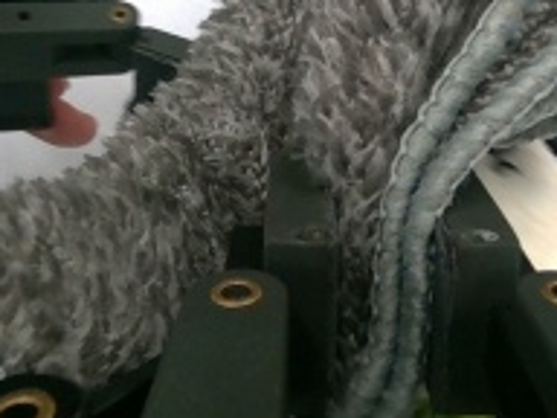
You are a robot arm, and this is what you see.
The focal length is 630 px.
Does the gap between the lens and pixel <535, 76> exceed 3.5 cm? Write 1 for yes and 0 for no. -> 1
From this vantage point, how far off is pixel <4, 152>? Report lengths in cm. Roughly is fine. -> 29 cm
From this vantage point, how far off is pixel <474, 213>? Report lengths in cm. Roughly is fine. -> 8 cm
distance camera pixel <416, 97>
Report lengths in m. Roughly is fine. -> 0.08 m
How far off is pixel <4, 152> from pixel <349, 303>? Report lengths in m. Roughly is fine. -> 0.24 m
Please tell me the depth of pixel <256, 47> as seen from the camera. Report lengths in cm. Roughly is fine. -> 9 cm
